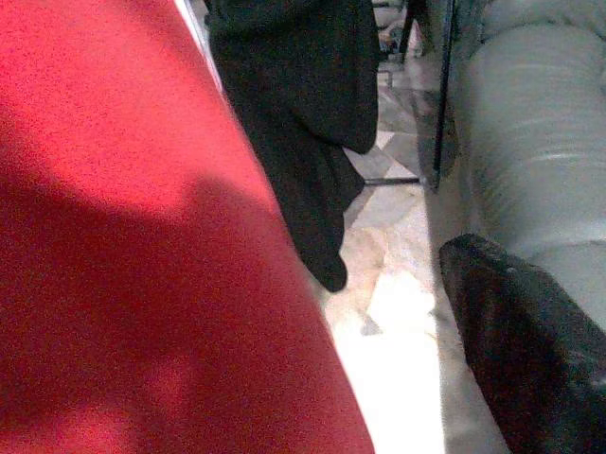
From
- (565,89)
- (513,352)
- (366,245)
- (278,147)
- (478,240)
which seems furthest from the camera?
(366,245)

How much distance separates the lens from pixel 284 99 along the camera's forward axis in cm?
43.3

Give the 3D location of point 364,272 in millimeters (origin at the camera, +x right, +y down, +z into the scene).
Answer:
(138, 117, 849)

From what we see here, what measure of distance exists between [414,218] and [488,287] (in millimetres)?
880

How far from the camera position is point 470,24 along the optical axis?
77.3cm

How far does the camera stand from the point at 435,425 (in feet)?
2.139

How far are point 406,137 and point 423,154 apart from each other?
0.086m

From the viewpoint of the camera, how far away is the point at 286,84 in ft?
1.397

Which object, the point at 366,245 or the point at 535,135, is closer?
the point at 535,135

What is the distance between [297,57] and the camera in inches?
16.78

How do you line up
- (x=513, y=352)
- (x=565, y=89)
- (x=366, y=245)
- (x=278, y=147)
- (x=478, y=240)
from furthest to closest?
(x=366, y=245)
(x=565, y=89)
(x=278, y=147)
(x=478, y=240)
(x=513, y=352)

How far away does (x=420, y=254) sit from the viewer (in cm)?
85.9

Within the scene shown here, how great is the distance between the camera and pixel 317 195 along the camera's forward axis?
1.729 ft

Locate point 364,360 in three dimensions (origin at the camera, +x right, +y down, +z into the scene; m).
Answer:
(0.121, 0.273, 0.737)

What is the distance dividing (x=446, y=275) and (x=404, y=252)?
2.613ft

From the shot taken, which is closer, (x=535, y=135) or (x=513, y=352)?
(x=513, y=352)

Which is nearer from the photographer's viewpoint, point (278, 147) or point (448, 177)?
point (278, 147)

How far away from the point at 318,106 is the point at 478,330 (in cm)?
43.1

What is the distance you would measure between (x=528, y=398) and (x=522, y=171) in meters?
0.516

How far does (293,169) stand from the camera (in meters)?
0.465

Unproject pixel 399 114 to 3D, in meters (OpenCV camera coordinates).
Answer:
(0.303, -0.330, 1.188)

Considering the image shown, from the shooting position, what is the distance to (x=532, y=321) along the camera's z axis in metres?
0.064

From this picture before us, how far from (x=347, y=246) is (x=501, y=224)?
0.432 metres
